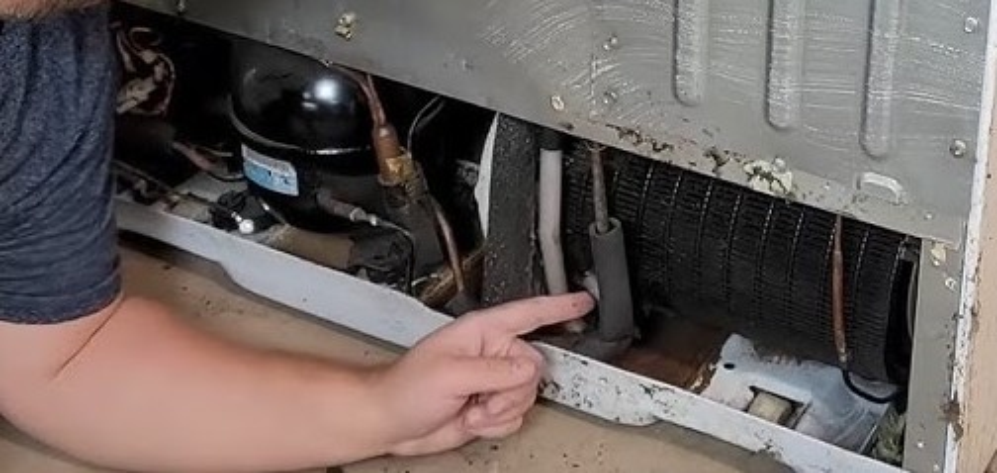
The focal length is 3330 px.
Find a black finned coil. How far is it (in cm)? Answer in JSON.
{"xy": [750, 262], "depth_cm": 263.2}
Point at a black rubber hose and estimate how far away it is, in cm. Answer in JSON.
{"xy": [610, 295], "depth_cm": 269.3}
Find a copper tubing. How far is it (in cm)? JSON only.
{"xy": [839, 295], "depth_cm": 258.3}
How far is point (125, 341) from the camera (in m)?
2.611
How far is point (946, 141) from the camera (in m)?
2.352
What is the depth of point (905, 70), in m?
2.344
